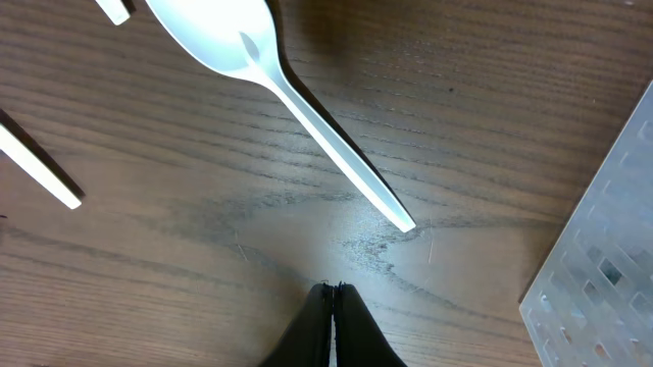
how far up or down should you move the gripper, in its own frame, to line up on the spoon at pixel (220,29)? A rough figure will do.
Go 7 centimetres up.
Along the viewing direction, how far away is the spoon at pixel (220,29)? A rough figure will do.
Roughly 13 centimetres from the viewpoint.
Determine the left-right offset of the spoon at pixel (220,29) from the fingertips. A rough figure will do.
For the spoon at pixel (220,29): 4 centimetres left.
